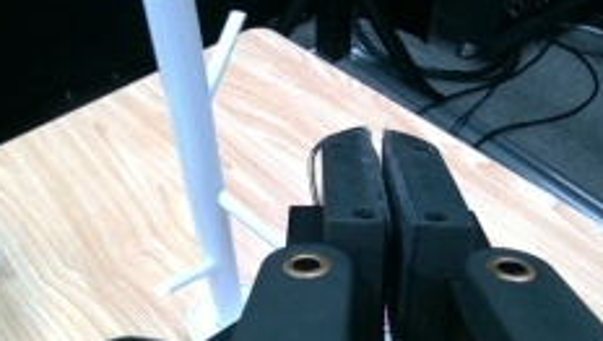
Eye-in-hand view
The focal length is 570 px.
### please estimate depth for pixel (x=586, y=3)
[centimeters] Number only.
171.8

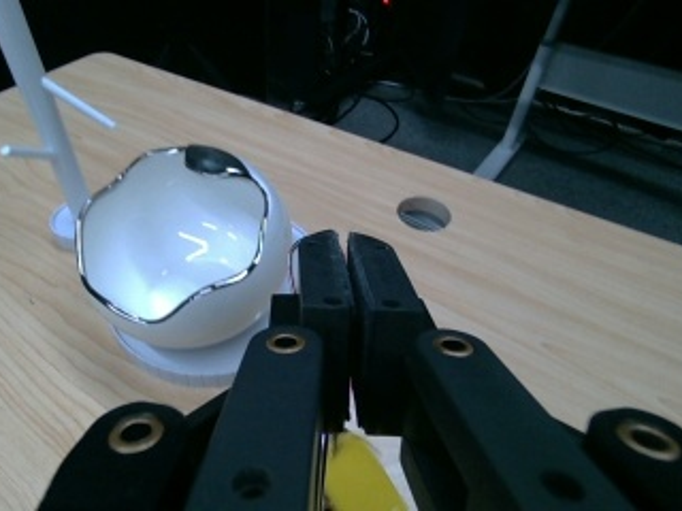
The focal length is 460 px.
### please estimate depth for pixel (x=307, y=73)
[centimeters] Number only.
164.1

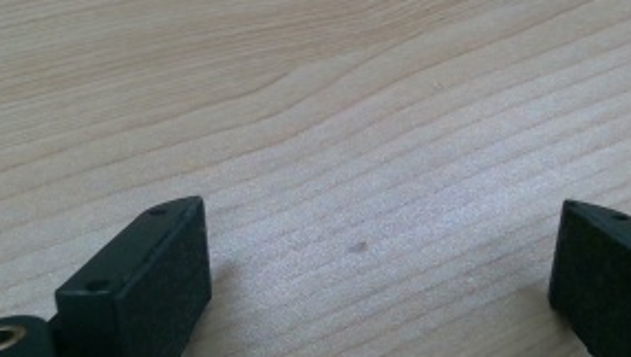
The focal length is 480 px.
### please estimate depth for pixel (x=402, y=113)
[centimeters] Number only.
17.3

